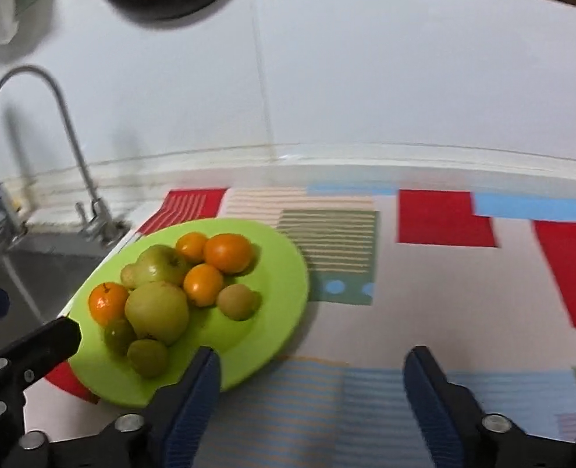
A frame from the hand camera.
Depth reading at the point at (220, 206), in meters? Round it.
0.43
Let me know the depth of the point at (292, 431). (Unit: meters) Round it.
0.20
How far from the point at (490, 407) is the point at (330, 24), in meters? Round it.
0.37
Is the point at (146, 199) more than 0.3 meters from where the picture was taken?
Yes
Give me the range from the camera to the point at (88, 211). (Unit: meters) Round it.
0.52
